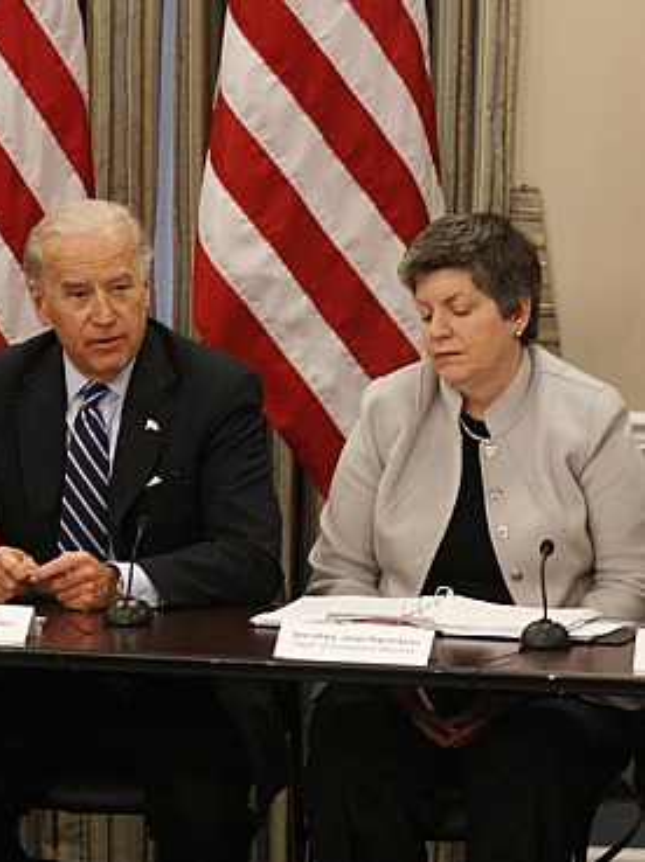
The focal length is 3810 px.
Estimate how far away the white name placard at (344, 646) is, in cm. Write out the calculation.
Opposite edges: (276, 639), (432, 647)
True span across the view ≈ 27.2 cm
Span in the image = √((432 − 276)² + (647 − 639)²) = 156 px
Distance from the camera = focal length × true span ÷ span in the image = 3810 × 27.2 ÷ 156 = 664.3 cm
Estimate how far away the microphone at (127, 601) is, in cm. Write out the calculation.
Opposite edges: (138, 519), (145, 625)
True span across the view ≈ 20.3 cm
Span in the image = √((145 − 138)² + (625 − 519)²) = 106 px
Distance from the camera = focal length × true span ÷ span in the image = 3810 × 20.3 ÷ 106 = 729.7 cm
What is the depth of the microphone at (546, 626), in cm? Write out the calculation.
Opposite edges: (543, 540), (546, 650)
True span across the view ≈ 19.7 cm
Span in the image = √((546 − 543)² + (650 − 540)²) = 110 px
Distance from the camera = focal length × true span ÷ span in the image = 3810 × 19.7 ÷ 110 = 682.3 cm
